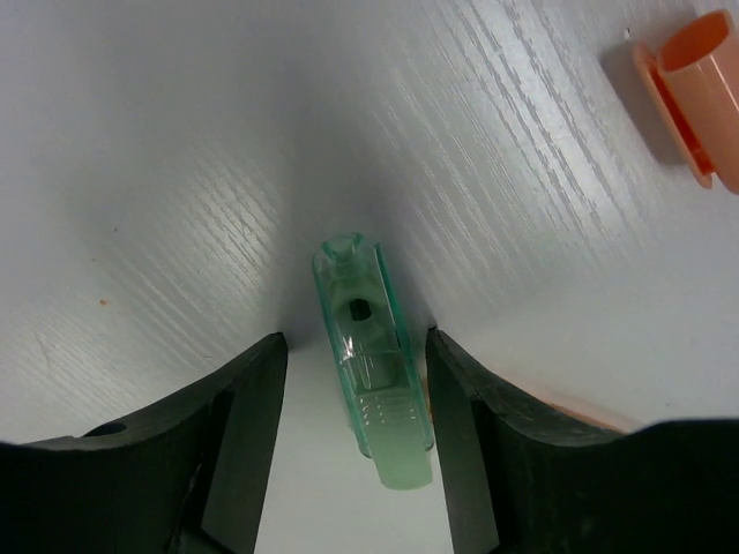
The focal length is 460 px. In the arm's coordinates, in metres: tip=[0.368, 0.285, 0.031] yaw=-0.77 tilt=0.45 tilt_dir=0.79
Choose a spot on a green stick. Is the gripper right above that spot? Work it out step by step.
Green stick: at (370, 388)
Where the gripper would land: (355, 339)
Gap right in the image ≈ 0.005 m
Gap up in the image ≈ -0.014 m
Image right, in the arm's axes = (cos(yaw), sin(yaw)) = (cos(-0.77), sin(-0.77)) = (0.718, -0.696)
Image up, in the arm's axes = (-sin(yaw), cos(yaw)) = (0.696, 0.718)
Move = gap right * image right + gap up * image up = 0.005 * (0.718, -0.696) + (-0.014) * (0.696, 0.718) = (-0.006, -0.014) m
Target = tip + move = (0.368, 0.285) + (-0.006, -0.014) = (0.362, 0.271) m
Distance to move = sqrt((-0.006)^2 + (-0.014)^2) = 0.015 m
Lined up (within 0.02 m)? 0.015 < 0.02, so yes
